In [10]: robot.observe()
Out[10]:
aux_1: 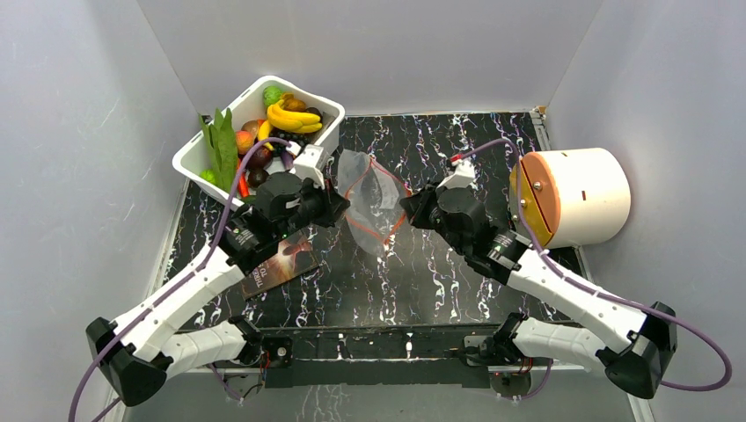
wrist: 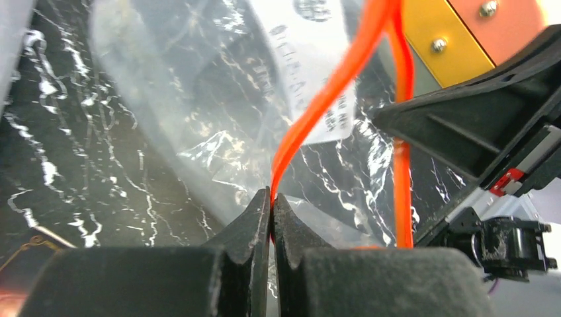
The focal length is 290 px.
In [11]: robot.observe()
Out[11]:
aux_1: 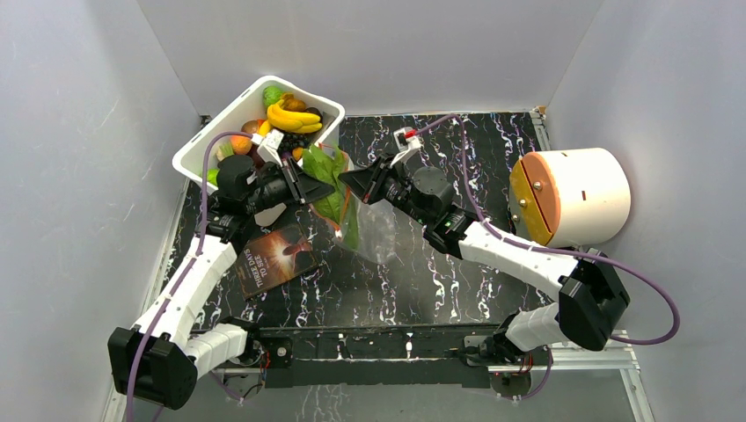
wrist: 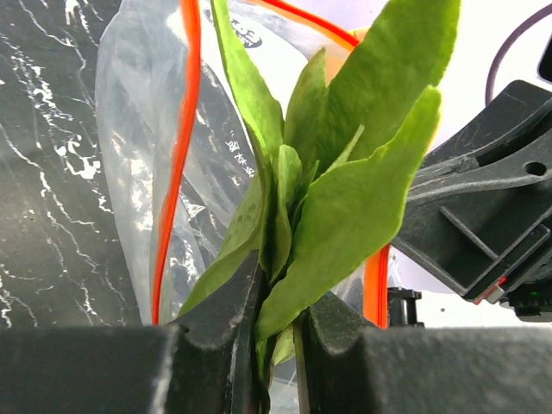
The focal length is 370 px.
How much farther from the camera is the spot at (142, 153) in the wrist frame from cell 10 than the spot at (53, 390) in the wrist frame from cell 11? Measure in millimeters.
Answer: 345 mm
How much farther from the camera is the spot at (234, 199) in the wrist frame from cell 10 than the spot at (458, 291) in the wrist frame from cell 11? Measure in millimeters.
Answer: 227 mm
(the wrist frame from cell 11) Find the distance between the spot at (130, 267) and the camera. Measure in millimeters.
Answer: about 383 mm
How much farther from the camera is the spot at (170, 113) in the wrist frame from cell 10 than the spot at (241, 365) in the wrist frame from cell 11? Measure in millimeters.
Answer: 331 mm
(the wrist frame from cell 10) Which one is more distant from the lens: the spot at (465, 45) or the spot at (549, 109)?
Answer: the spot at (465, 45)
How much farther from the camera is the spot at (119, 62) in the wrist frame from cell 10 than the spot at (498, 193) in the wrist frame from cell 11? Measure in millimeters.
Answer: 235 mm
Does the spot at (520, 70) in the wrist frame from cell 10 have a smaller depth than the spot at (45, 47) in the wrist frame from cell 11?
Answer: yep
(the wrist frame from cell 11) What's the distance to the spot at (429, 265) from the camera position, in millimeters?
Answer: about 165 mm
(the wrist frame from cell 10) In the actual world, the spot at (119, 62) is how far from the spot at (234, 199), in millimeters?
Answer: about 252 mm
